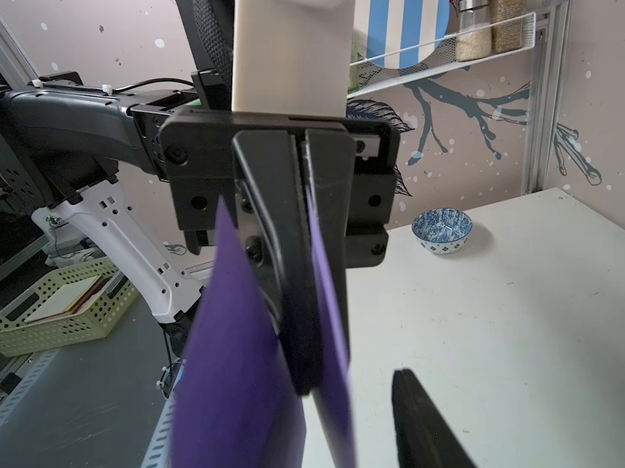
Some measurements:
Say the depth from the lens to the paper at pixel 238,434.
2.1in
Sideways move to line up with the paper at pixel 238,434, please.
0.7in to the left
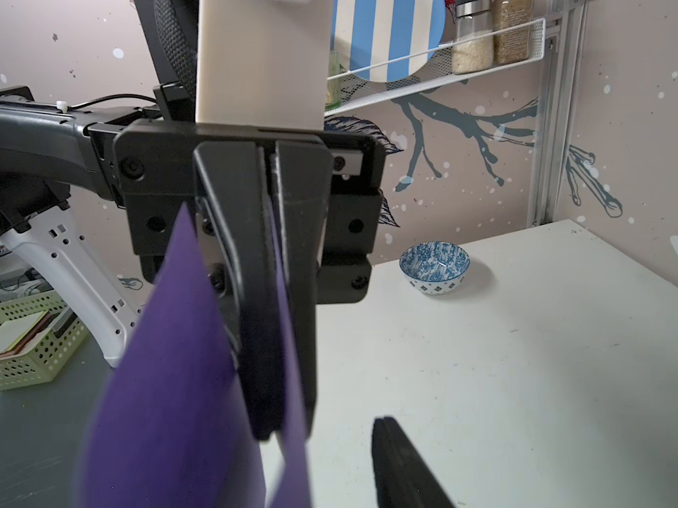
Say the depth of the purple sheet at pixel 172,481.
1.9in
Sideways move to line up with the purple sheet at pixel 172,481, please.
0.8in to the left
